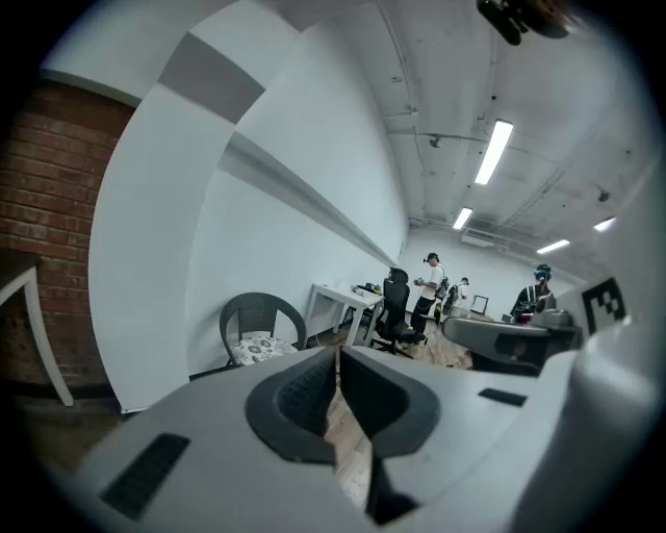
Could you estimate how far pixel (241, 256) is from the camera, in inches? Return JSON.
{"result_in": 36.0}

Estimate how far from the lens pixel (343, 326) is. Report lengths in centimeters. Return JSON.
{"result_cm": 251.9}

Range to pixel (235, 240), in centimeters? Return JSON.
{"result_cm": 85.7}

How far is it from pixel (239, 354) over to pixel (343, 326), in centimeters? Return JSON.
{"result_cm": 199.0}

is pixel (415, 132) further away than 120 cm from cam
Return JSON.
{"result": true}

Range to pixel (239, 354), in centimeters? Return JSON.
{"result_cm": 71.8}

